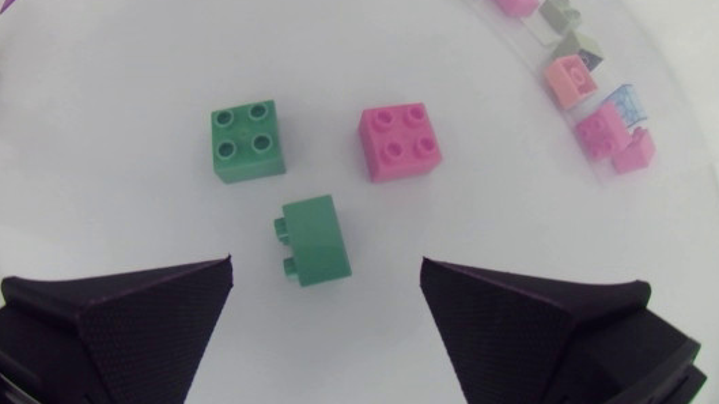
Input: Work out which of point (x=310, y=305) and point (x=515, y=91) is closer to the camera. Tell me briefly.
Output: Looks like point (x=310, y=305).
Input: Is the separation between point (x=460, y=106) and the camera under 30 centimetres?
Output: Yes.
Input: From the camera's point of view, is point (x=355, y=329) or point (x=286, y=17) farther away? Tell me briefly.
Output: Point (x=286, y=17).
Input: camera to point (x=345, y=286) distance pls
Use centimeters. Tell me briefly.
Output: Close to 13.9 centimetres.
